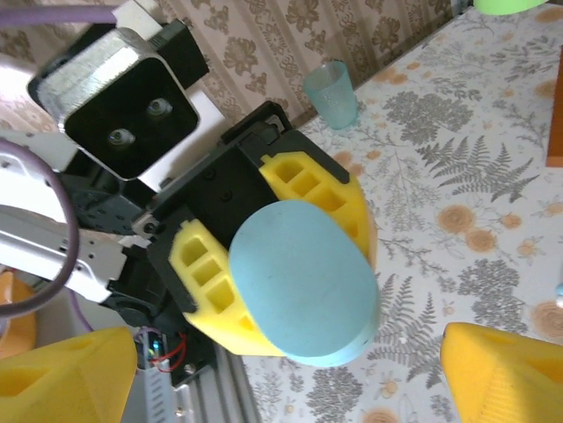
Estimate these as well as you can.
Question: For the fingers to point straight at the pale blue charging case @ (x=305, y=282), how much horizontal and vertical travel is needed?
Answer: Right: 0.6 cm / up: 0.7 cm

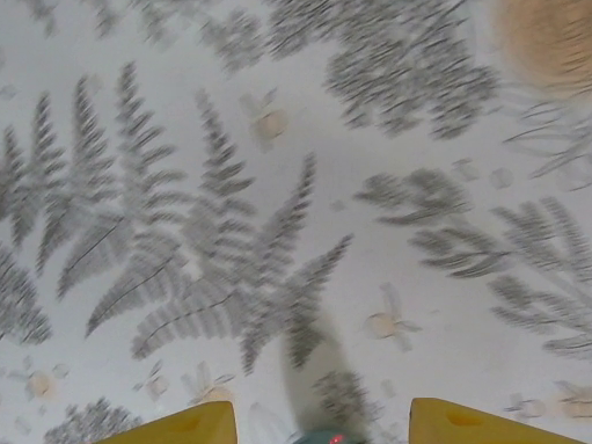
Question: For the fingers to point straight at the flower-printed table cover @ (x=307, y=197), how much horizontal and vertical travel is needed?
Answer: Left: 0.4 cm / up: 2.5 cm

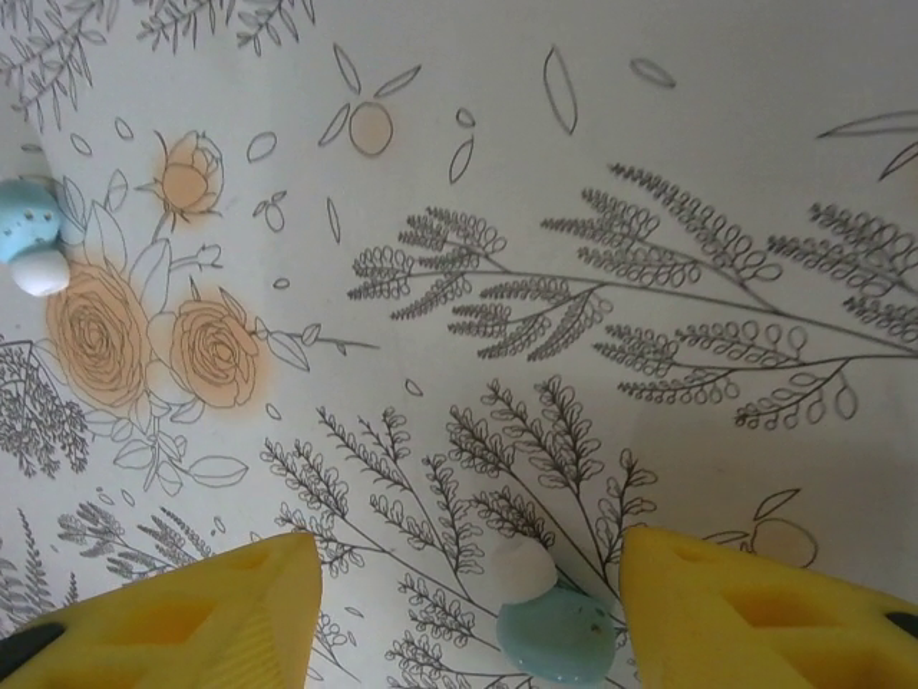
Question: For the fingers to point straight at the tiny pale blue plastic earbud @ (x=30, y=214), how much horizontal and vertical travel is needed?
Answer: Left: 10.3 cm / up: 4.4 cm

